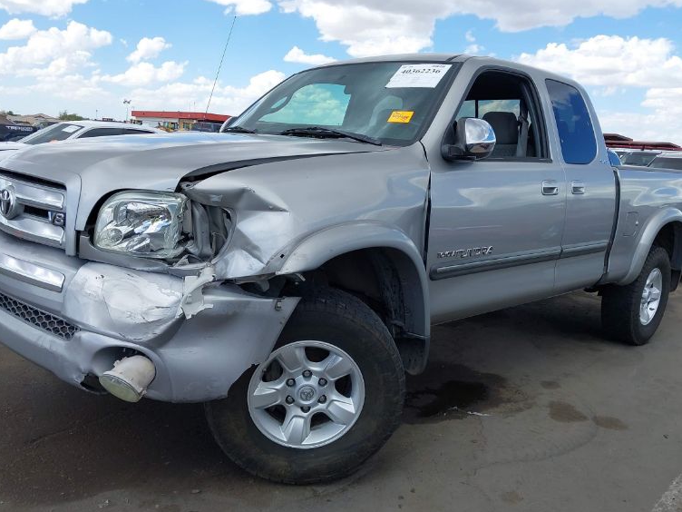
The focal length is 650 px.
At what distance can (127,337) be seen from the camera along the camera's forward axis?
2269 millimetres

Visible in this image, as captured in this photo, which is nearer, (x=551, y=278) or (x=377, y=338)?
(x=377, y=338)

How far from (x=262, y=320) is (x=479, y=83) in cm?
234

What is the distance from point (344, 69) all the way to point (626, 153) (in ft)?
40.4

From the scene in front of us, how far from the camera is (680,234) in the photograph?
544 cm

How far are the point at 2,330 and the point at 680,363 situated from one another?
4.55 m

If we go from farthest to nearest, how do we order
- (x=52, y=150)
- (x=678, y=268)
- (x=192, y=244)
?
1. (x=678, y=268)
2. (x=52, y=150)
3. (x=192, y=244)

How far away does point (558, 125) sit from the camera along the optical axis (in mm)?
4199

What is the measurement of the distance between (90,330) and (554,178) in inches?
110

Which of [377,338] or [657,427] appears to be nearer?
[377,338]

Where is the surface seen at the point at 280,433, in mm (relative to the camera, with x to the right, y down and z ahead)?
(-251, 739, 2708)

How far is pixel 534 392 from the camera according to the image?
4110 millimetres

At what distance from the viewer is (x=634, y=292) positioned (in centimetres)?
498

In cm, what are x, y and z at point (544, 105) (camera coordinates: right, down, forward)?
(130, -96, 412)

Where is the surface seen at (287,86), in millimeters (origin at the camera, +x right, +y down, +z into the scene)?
(-346, -1103, 4236)

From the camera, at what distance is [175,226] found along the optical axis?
2388 millimetres

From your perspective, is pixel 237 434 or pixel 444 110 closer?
pixel 237 434

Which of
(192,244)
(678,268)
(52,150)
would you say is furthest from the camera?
(678,268)

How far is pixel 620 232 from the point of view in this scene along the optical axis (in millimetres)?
4586

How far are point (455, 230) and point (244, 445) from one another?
1427 mm

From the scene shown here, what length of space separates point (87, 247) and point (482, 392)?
2.59 m

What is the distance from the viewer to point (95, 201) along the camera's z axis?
2439mm

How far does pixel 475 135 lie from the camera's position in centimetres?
309
